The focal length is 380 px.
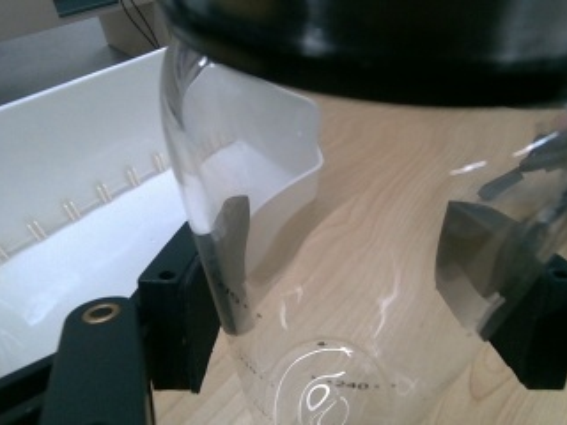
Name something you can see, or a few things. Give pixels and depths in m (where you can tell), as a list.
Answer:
- tray (34, 177): 0.256 m
- jar (387, 202)

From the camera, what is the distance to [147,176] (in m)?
0.316

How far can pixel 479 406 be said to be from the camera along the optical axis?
0.633 feet

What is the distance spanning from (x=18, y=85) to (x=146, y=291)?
198.2 cm

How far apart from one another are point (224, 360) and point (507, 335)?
16.5 centimetres

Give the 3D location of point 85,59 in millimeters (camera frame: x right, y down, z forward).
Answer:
(-926, -720, 1828)

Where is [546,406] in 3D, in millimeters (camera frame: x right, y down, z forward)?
(137, 101, 192)

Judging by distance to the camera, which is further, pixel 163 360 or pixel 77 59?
pixel 77 59

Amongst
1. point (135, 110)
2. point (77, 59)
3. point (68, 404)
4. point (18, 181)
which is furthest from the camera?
point (77, 59)

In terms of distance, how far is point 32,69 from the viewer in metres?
1.742

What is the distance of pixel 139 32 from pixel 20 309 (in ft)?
5.561

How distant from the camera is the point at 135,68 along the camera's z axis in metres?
0.277

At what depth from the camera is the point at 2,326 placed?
0.228 meters

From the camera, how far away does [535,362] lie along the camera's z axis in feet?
0.239

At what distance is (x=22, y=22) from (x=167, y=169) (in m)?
1.296

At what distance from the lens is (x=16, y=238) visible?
0.262m

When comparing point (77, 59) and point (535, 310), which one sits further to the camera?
point (77, 59)

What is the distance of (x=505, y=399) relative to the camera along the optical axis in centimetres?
19.5
